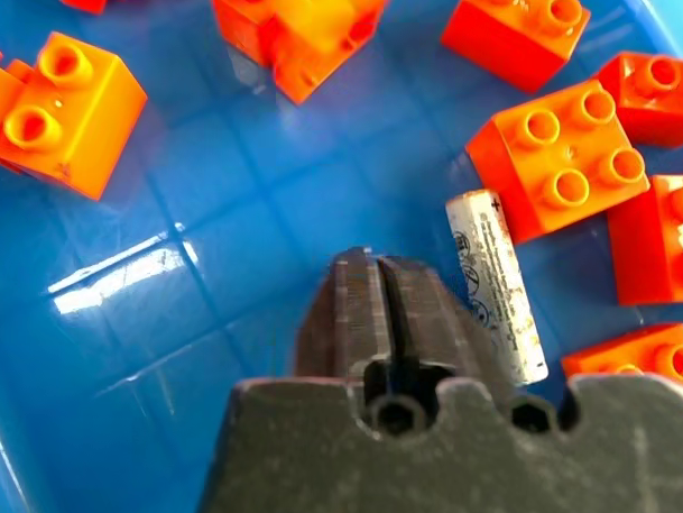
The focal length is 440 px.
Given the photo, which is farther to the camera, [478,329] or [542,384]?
[542,384]

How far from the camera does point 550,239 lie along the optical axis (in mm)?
124

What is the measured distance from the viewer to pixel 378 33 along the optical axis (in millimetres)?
130

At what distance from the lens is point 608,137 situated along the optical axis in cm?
10.9

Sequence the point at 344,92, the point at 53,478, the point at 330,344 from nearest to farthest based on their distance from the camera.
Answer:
the point at 330,344 < the point at 53,478 < the point at 344,92

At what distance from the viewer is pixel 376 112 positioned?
0.415ft

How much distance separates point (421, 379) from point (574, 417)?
2.2cm

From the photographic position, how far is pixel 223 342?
113mm

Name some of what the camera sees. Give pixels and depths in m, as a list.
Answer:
- battery (496,280): 0.108 m

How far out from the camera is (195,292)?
11.4 centimetres

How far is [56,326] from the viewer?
0.109 metres

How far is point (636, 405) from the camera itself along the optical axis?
0.053m

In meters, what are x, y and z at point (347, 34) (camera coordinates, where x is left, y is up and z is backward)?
(-0.001, 0.051, -0.101)

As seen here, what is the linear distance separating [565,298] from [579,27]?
0.236 feet

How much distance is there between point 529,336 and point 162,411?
0.298 feet

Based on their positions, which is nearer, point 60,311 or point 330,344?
point 330,344

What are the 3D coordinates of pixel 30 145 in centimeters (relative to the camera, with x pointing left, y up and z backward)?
(6.5, 2.3, -9.2)

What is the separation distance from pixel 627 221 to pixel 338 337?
95 millimetres
